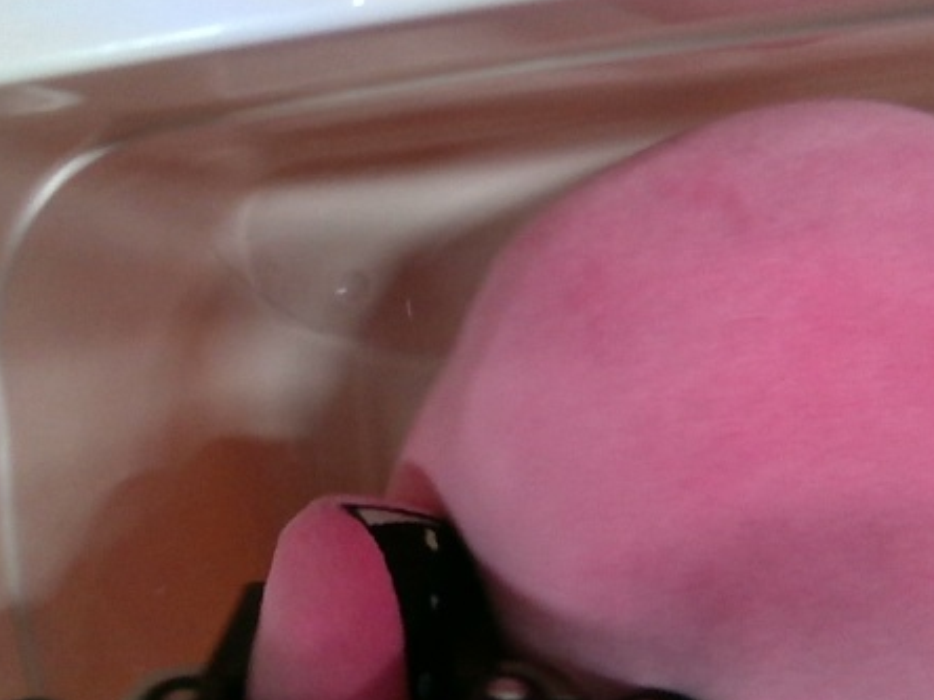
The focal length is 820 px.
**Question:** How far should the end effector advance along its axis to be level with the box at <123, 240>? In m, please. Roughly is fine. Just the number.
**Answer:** 0.03

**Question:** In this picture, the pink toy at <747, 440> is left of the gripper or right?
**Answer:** right

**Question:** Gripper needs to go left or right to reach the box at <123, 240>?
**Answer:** left

